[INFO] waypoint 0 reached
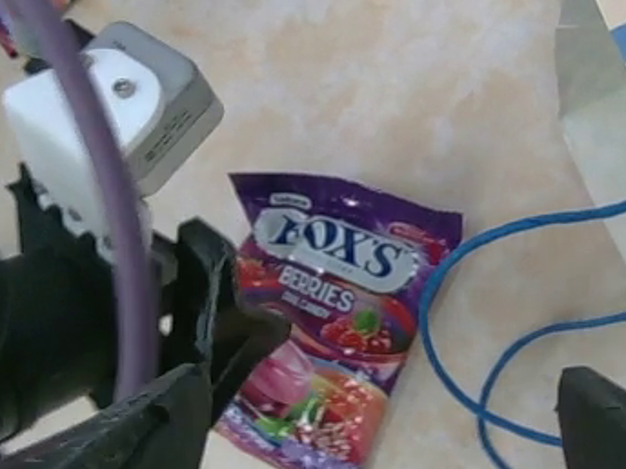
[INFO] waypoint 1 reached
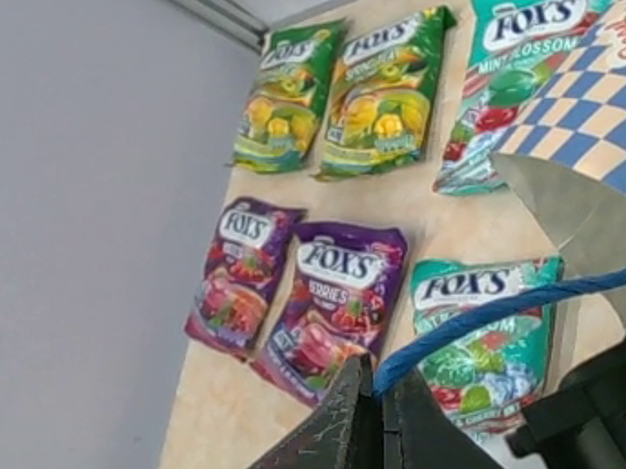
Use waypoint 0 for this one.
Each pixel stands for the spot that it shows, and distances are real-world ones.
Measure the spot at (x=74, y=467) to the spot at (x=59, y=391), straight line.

Around 16.6 centimeters, point to point.

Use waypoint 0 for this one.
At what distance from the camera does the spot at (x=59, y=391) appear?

The camera is 24.6 centimeters from the spot at (x=59, y=391).

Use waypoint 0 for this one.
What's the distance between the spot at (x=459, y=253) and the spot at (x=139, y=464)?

Straight line: 29.1 centimeters.

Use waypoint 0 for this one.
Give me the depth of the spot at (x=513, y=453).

It's roughly 34.4 centimeters from the lens.

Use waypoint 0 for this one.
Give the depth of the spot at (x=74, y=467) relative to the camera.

It's roughly 9.1 centimeters from the lens.

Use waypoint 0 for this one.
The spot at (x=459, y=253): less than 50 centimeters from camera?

yep

